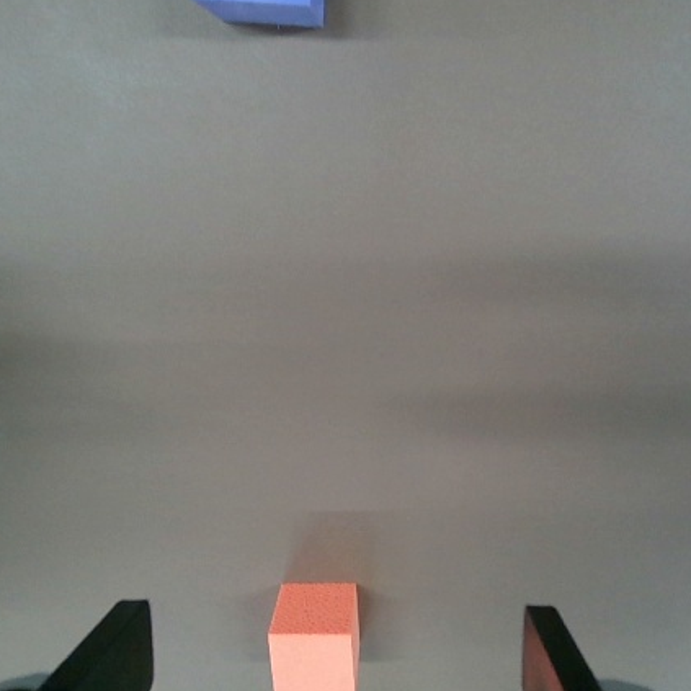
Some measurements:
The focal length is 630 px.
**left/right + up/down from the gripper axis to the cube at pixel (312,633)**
left: 0.038 m; down: 0.150 m

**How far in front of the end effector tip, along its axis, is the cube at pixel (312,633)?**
about 0.275 m

